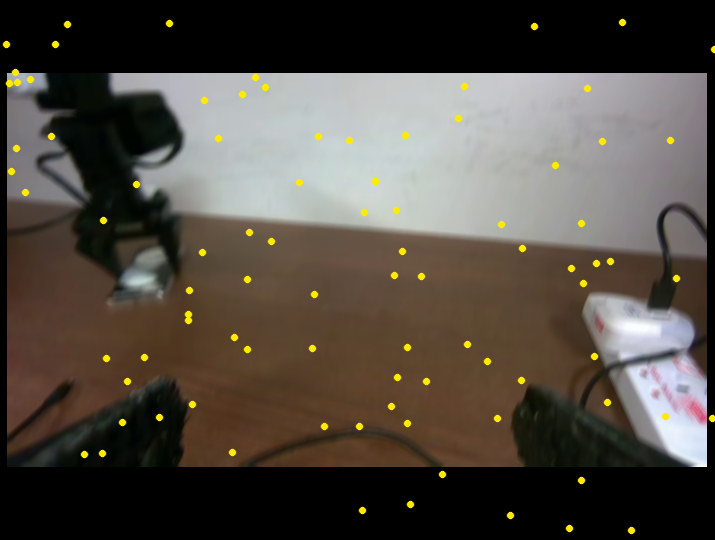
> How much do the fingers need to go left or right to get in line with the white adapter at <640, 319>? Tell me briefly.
24.6 cm right to line up with the white adapter at <640, 319>.
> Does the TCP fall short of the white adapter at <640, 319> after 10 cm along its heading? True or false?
true
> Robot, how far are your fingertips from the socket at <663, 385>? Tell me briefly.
It measures 31.7 cm.
